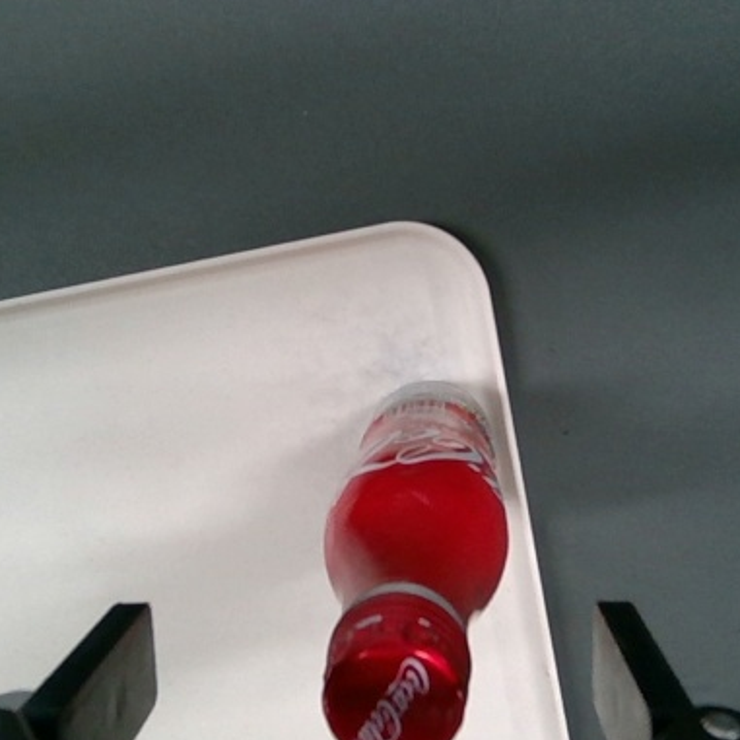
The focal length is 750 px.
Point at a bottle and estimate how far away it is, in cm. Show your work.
Position in the image: (414, 523)
Edges: (328, 573), (499, 575)
Size in the image = sqrt((499 - 328)^2 + (575 - 573)^2) = 171 px
Physical size ≈ 4.6 cm
Distance from the camera = focal length * physical size / size in the image = 750 * 4.6 / 171 = 20.2 cm
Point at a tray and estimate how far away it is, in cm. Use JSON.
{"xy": [12, 467], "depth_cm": 31.9}
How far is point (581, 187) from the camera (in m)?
0.297
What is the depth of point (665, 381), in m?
0.308
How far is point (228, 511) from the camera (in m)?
0.319
